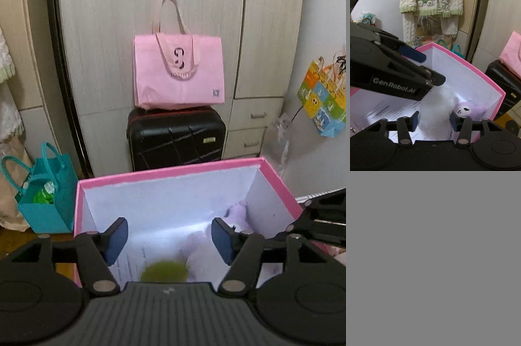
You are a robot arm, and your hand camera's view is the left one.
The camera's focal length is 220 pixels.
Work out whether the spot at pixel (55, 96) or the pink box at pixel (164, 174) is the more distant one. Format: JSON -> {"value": "spot at pixel (55, 96)"}
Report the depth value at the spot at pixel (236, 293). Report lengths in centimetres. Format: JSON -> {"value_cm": 5.5}
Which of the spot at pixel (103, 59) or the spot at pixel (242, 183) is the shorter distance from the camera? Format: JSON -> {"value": "spot at pixel (242, 183)"}
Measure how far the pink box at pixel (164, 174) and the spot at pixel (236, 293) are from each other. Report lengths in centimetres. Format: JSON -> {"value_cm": 16.9}
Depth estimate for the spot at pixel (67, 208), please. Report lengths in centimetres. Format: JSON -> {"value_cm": 80.1}
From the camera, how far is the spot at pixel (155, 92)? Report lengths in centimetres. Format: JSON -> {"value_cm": 71.1}
